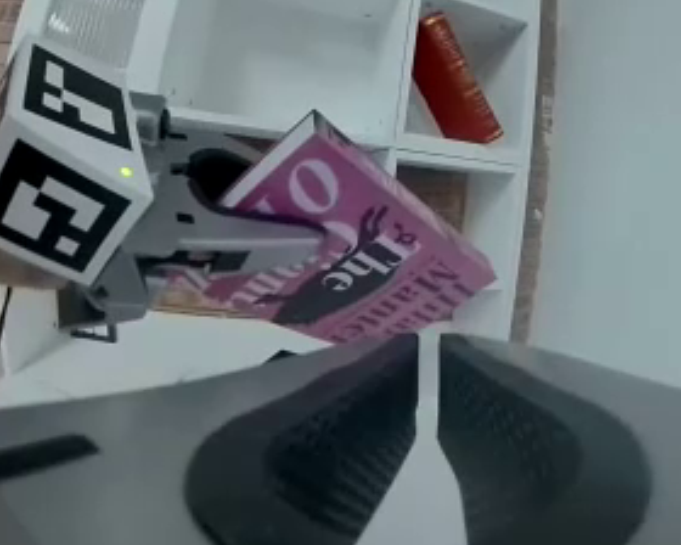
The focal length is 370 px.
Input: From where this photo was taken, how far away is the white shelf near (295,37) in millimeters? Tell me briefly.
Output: Its depth is about 751 mm.
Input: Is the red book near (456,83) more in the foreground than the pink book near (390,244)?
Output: no
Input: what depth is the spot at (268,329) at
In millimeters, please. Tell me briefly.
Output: Around 920 mm.
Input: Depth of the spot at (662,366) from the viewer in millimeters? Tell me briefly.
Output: 643 mm from the camera.
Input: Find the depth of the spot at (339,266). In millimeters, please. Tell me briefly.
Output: It's 283 mm away.
